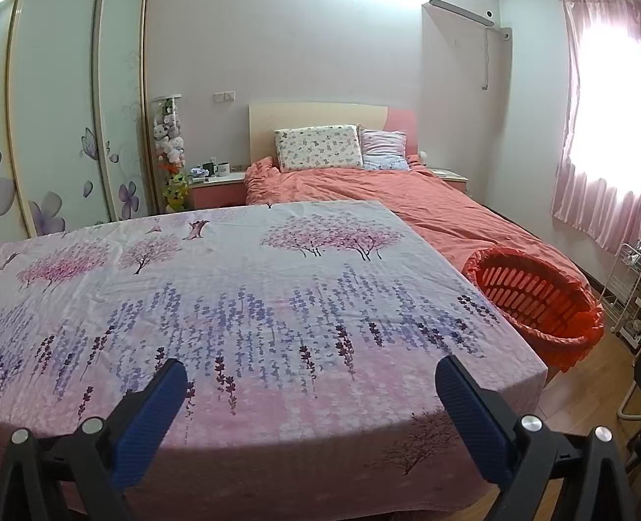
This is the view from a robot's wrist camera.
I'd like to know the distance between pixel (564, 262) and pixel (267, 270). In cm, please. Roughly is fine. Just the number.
135

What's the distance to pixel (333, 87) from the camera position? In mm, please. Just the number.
2263

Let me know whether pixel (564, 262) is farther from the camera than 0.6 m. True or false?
True

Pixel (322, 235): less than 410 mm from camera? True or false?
False

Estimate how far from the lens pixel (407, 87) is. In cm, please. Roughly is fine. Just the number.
237

